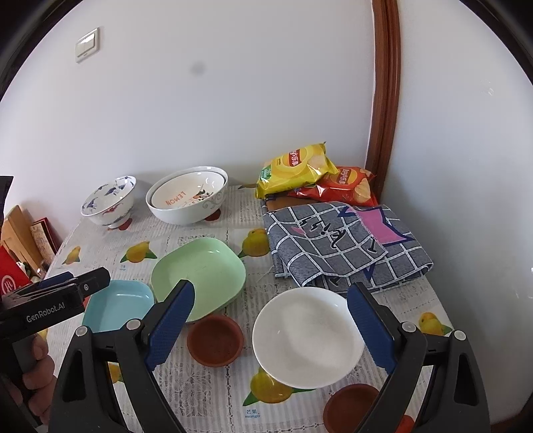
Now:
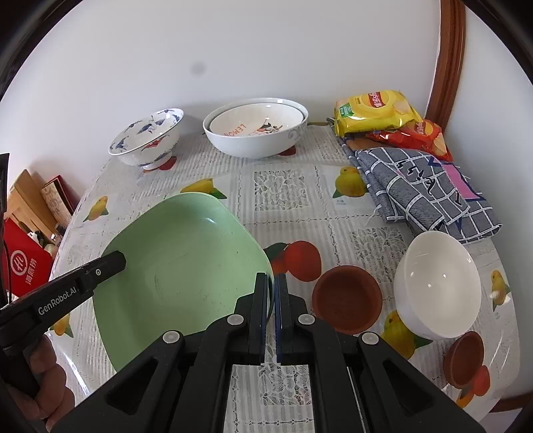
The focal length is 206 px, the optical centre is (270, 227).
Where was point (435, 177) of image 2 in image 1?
[346, 227]
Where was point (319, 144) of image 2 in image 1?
[242, 207]
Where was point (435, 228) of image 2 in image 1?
[307, 284]
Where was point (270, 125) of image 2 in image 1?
[205, 192]
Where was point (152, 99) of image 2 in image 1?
[116, 166]
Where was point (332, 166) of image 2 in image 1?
[243, 229]
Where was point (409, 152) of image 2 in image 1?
[321, 206]
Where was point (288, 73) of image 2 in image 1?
[221, 141]
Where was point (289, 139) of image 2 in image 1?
[205, 209]
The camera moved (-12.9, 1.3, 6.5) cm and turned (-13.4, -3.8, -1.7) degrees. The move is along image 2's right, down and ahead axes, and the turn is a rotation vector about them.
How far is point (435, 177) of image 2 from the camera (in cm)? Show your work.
Match in image 1: (346, 227)
Lens distortion: too large to triangulate
Depth by eye ≈ 26.6 cm
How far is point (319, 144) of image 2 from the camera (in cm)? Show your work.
Match in image 1: (242, 207)
Lens distortion: too large to triangulate
Depth by eye ≈ 38.2 cm
